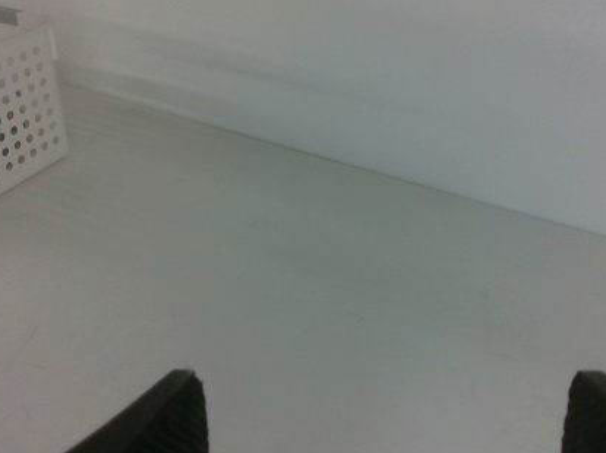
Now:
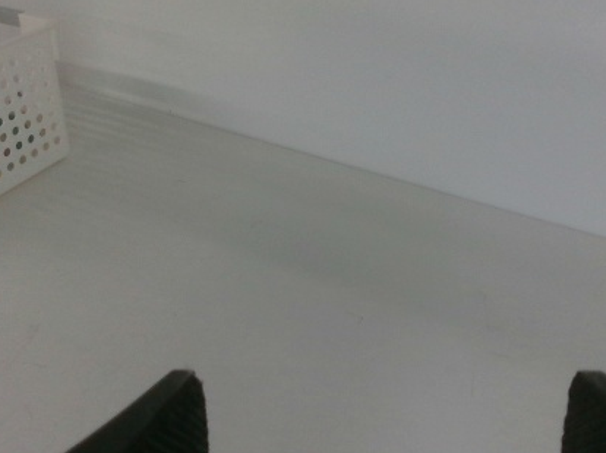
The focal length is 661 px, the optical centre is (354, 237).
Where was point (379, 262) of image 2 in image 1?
[380, 262]
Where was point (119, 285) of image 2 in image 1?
[118, 286]
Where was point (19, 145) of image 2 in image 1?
[18, 145]
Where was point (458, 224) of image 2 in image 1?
[459, 223]
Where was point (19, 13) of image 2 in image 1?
[17, 13]
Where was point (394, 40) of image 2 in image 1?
[394, 38]
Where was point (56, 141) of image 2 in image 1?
[55, 140]
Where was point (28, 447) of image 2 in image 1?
[27, 449]
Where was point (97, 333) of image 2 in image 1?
[96, 334]
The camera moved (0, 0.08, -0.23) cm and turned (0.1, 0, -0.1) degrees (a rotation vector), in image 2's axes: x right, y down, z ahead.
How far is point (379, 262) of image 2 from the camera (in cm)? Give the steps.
Match in image 1: (380, 262)
Lens distortion: small
Corrected for the turn = (380, 262) rotated by (-0.1, 0, 0.1) degrees = (380, 263)
Shift in x = 380 - 379 = 1 px, too small to triangulate
Estimated depth: about 57.6 cm
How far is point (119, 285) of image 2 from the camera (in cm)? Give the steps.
Match in image 1: (118, 286)
Lens distortion: small
Corrected for the turn = (118, 286) rotated by (-0.1, 0, 0.1) degrees = (118, 287)
Shift in y = 287 - 285 = 2 px, too small to triangulate
Estimated depth: about 54.3 cm
